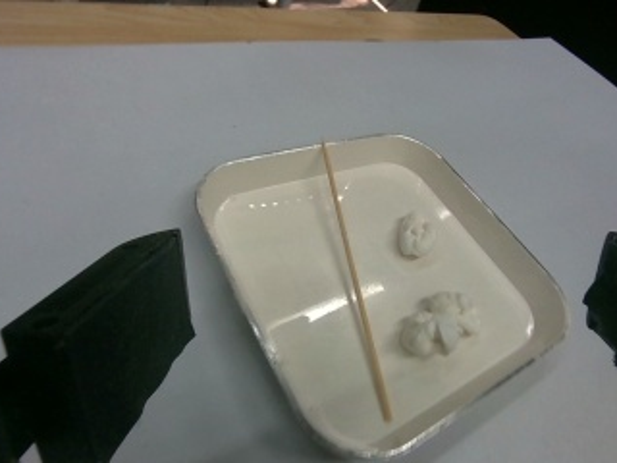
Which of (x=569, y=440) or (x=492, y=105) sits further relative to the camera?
(x=492, y=105)

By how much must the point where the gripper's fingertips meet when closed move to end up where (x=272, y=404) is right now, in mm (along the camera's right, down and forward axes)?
(-34, 58, 49)

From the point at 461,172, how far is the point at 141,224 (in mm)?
201

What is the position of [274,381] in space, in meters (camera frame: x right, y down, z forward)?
(-0.013, 0.059, 0.167)

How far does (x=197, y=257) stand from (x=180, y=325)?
0.370ft

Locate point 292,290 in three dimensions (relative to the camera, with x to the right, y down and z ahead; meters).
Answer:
(-0.007, 0.027, 0.193)

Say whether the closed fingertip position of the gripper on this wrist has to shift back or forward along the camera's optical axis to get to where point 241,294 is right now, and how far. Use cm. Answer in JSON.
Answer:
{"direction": "forward", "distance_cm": 5.7}

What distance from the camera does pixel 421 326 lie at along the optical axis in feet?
0.606

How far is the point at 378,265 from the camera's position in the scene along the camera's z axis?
21.1 cm

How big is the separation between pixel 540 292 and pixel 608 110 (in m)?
0.309

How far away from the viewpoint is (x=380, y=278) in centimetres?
20.6

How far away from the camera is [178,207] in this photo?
0.698 ft

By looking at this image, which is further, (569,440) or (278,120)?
(278,120)

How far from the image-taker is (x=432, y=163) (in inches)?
10.00

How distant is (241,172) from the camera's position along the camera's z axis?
217 millimetres

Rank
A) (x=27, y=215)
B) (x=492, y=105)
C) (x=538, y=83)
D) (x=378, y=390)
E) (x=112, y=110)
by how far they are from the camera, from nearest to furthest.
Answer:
(x=378, y=390) → (x=27, y=215) → (x=112, y=110) → (x=492, y=105) → (x=538, y=83)

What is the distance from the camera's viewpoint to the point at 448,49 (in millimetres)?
405

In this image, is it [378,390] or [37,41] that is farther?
[37,41]

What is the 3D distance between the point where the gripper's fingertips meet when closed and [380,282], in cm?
9.5

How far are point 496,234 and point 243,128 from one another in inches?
6.39

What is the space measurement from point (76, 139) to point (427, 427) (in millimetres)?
217

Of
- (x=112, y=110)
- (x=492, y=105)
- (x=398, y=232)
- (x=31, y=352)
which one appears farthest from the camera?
(x=492, y=105)

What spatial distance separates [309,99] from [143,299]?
24.6cm

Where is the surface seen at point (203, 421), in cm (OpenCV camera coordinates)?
(-3.7, 6.8, 15.4)

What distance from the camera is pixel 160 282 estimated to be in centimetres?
8.0

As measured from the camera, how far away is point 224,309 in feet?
0.601

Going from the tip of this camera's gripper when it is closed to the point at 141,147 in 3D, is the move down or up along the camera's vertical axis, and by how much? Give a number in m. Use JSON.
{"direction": "up", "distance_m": 0.053}
